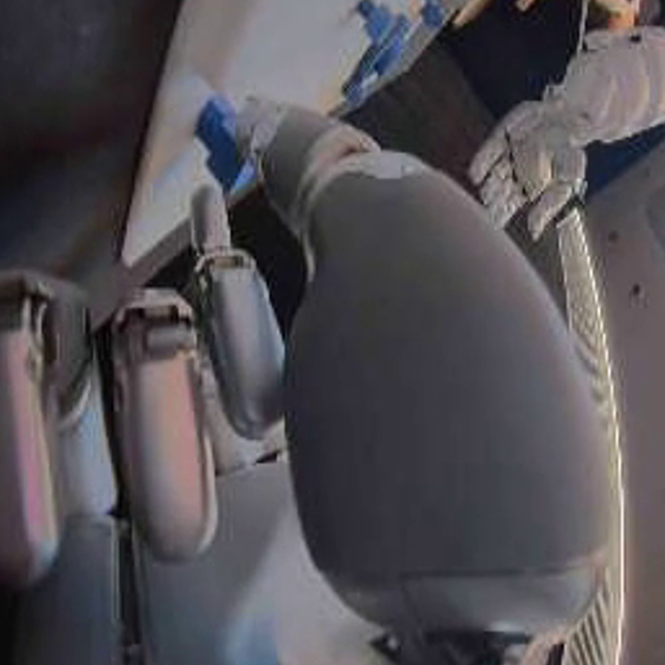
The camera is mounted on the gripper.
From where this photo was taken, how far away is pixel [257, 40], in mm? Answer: 90 mm
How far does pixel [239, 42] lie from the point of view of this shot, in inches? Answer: 3.3 in
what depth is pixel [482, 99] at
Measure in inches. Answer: 96.0 in
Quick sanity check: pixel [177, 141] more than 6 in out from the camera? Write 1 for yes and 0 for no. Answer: 0
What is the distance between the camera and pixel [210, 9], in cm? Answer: 6.5 cm
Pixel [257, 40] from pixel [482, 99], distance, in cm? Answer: 302.4 cm
